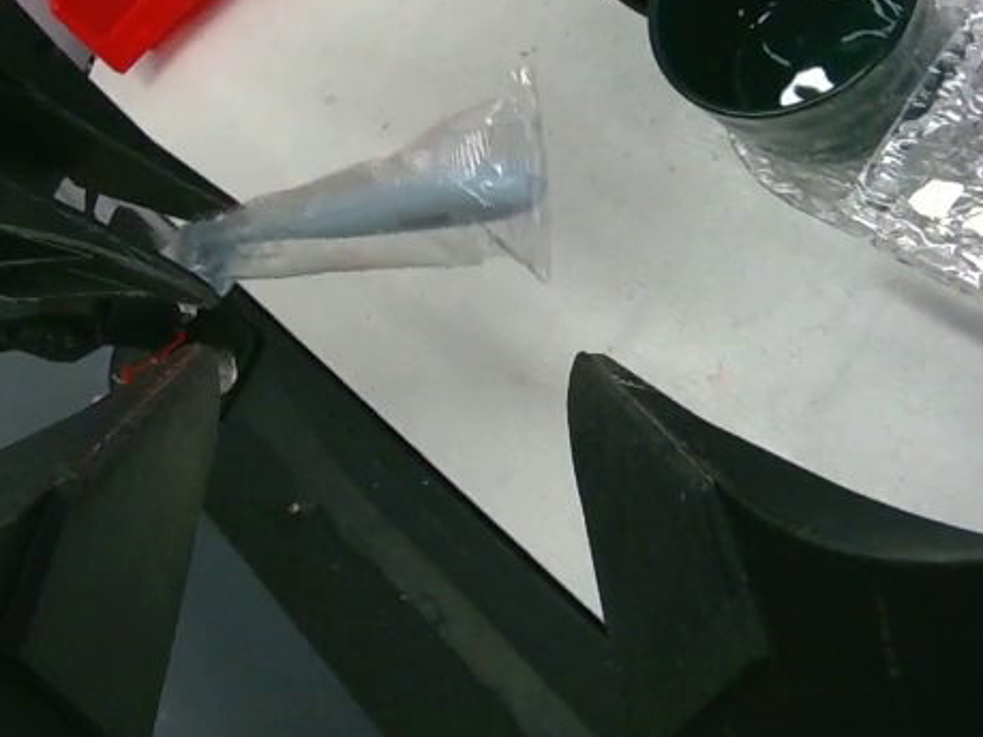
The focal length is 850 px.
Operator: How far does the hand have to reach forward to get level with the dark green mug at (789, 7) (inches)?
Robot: 8.9 in
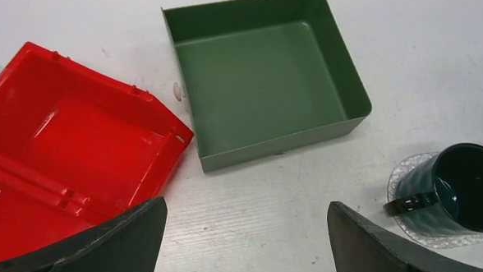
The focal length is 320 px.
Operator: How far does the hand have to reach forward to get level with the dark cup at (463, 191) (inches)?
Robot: 5.3 in
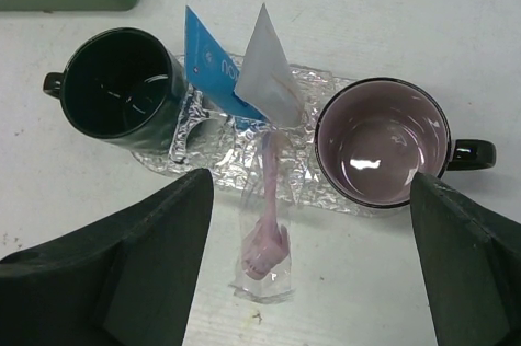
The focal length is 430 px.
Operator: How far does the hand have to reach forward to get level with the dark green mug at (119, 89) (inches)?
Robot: 7.4 in
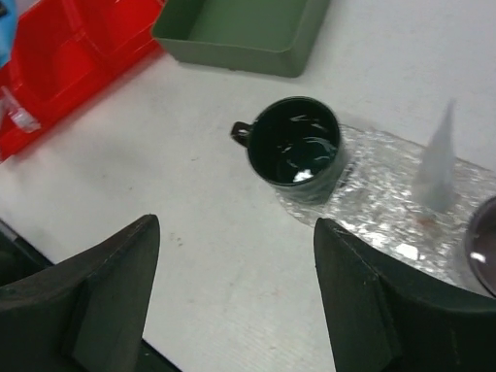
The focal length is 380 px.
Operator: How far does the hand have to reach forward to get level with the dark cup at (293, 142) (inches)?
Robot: 8.8 in
